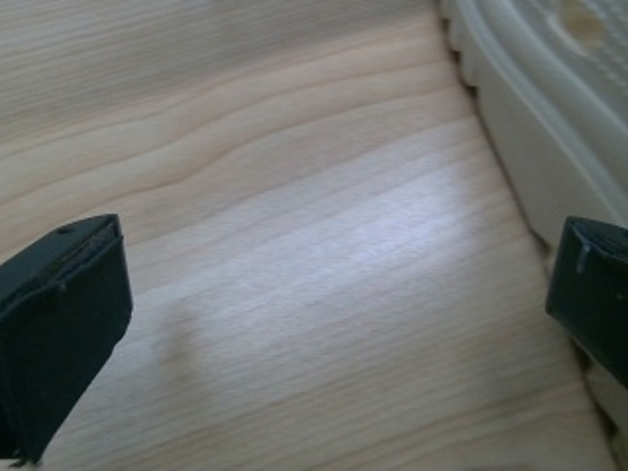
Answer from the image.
Input: Calculate the distance from the surface at column 240, row 212 to the surface at column 283, row 336. Answer in inches. Number only.
Output: 1.6
Input: How far are the surface at column 189, row 442 and the surface at column 240, row 397 from each other, in inches? Number only.
Output: 0.6
Input: Judging by depth only, is the surface at column 240, row 212 nearer to the viewer than the surface at column 189, row 442? Return a boolean.
Output: False
Input: Tell me the distance between the camera and the surface at column 240, row 397. Answer in inches. Number only.
Output: 4.3
